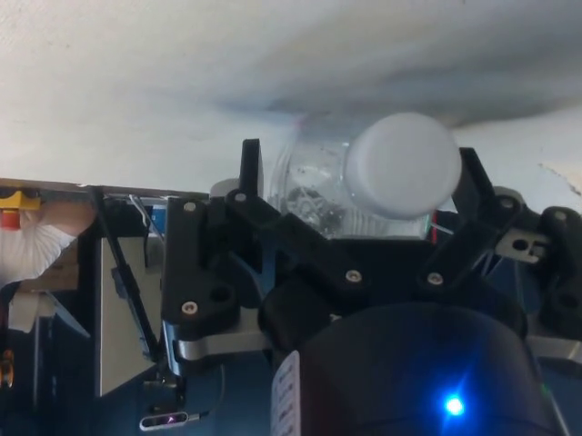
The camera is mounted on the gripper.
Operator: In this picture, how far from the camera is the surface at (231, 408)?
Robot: About 185.1 centimeters from the camera.
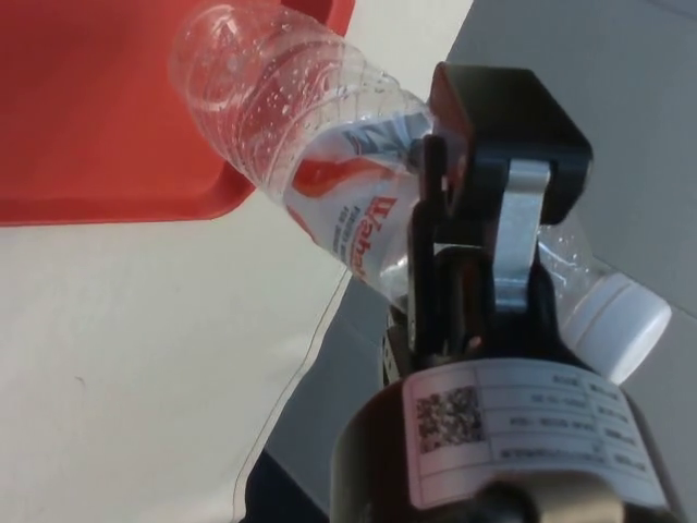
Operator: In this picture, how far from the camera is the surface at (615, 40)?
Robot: About 101.6 centimeters from the camera.
